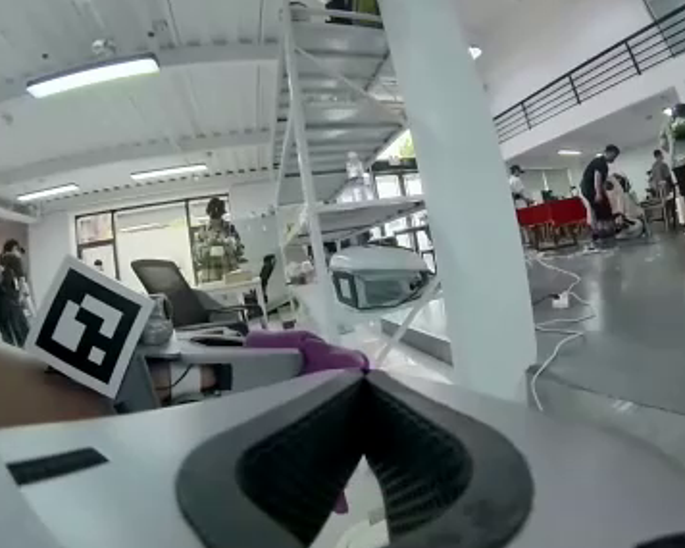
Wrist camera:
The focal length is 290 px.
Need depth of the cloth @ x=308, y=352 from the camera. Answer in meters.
About 0.26 meters

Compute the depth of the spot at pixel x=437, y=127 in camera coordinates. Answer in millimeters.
About 875 millimeters

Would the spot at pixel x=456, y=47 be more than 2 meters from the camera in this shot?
No

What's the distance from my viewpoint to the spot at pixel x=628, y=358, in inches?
About 29 inches

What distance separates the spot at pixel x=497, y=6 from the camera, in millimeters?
About 4193 millimeters

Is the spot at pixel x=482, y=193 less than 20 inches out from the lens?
No

